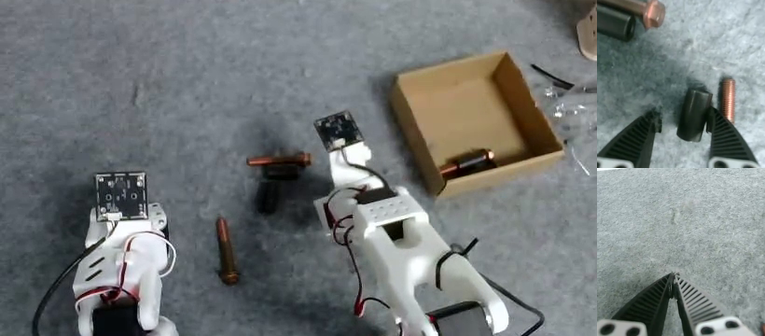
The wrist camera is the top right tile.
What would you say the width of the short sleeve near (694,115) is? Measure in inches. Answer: About 0.7 inches
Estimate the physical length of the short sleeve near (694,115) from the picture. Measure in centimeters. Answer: About 3.3 centimeters
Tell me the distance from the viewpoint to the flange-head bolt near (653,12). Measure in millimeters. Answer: About 100 millimeters
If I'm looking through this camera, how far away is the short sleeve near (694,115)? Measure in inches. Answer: About 4.1 inches
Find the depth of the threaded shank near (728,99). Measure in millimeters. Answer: About 114 millimeters
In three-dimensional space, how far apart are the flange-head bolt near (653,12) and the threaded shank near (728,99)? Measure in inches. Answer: About 3.0 inches
